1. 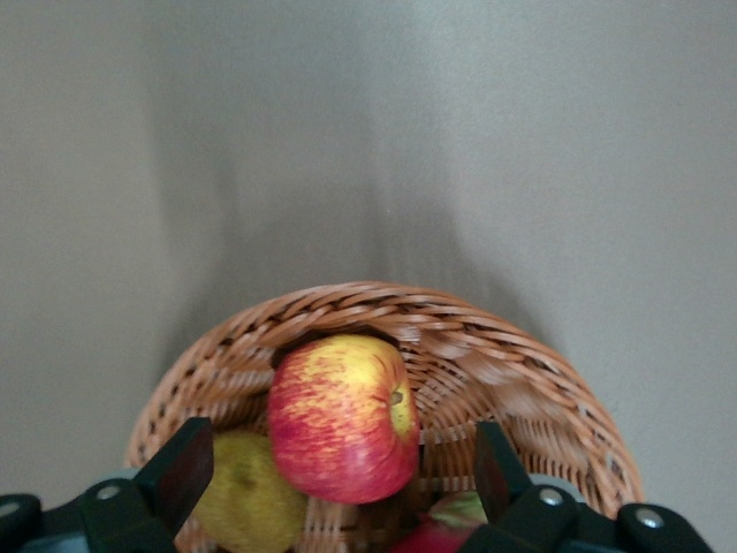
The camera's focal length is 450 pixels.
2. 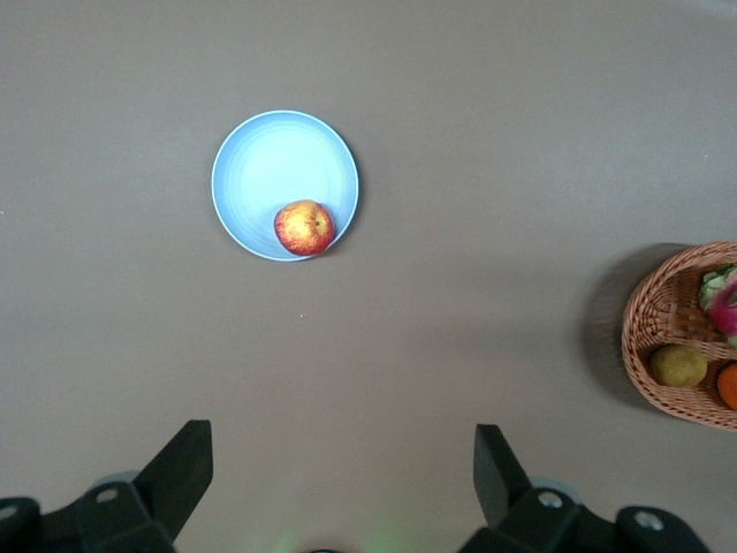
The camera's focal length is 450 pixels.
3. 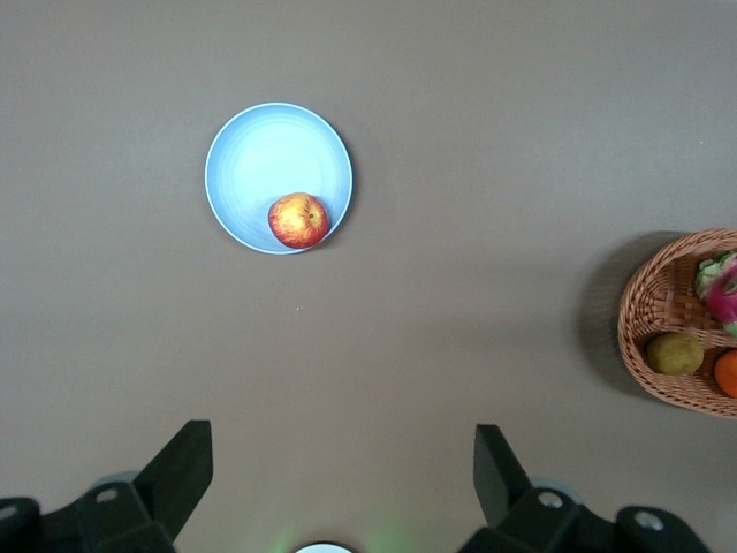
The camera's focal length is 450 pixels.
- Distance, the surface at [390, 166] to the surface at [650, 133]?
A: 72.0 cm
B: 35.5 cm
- B
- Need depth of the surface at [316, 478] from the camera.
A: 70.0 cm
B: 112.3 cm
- A
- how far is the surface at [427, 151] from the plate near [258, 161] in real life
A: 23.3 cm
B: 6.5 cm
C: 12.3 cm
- A
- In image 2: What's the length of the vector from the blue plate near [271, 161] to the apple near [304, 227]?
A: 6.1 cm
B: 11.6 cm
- B
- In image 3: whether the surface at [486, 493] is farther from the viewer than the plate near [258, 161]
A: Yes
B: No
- B
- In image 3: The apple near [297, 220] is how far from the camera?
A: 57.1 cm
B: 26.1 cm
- A
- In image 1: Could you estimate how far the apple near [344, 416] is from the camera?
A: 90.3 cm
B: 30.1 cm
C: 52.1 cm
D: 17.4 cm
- D
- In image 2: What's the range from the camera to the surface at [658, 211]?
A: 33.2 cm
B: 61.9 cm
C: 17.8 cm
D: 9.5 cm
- B
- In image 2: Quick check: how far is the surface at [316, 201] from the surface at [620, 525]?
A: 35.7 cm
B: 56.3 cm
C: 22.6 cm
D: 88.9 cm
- B
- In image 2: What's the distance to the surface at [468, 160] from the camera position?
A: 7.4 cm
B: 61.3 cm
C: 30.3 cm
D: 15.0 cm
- B
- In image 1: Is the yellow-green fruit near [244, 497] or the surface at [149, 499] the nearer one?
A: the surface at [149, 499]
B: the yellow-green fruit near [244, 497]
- A
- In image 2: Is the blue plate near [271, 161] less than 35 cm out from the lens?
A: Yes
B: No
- B
